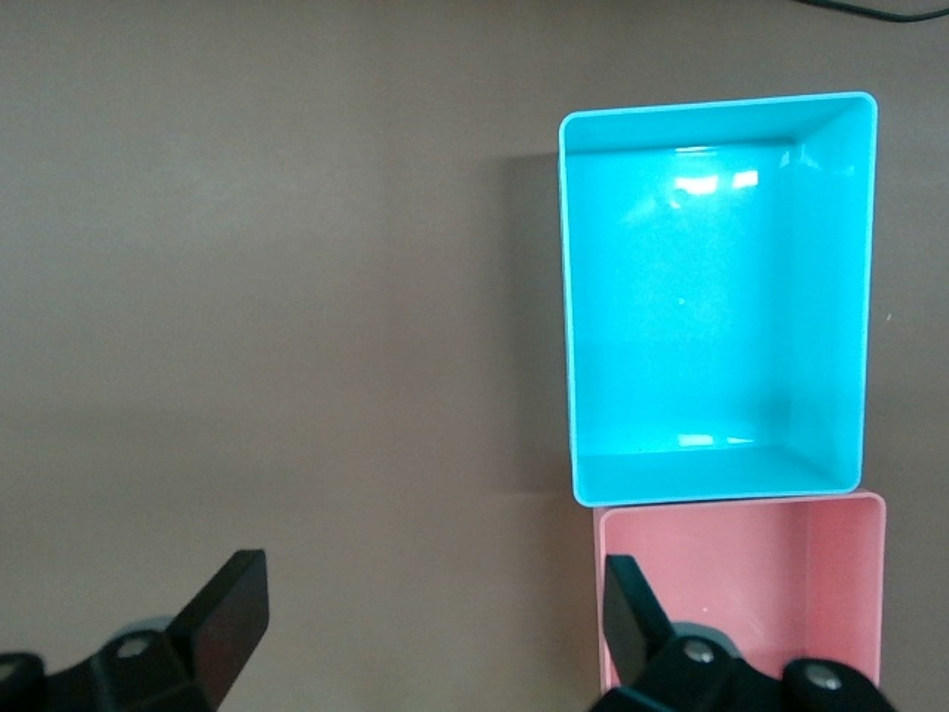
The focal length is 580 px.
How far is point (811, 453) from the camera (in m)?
0.538
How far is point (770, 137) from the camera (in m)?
0.525
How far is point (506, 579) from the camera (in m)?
0.611
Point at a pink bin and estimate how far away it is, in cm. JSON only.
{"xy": [782, 574], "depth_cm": 59.6}
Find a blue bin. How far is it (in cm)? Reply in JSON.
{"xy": [716, 218], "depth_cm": 54.6}
